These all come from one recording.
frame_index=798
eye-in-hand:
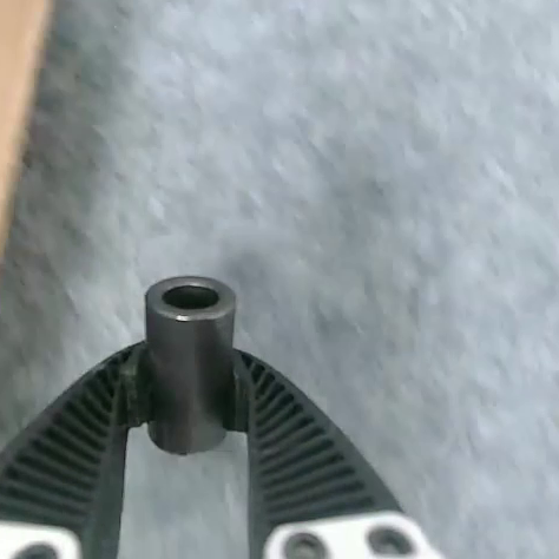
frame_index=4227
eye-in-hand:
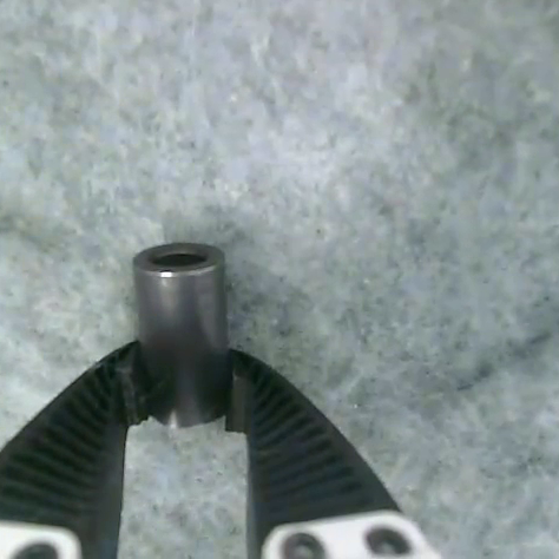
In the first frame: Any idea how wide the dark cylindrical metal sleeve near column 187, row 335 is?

1.7 centimeters

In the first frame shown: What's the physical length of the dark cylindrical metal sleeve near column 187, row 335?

3.8 centimeters

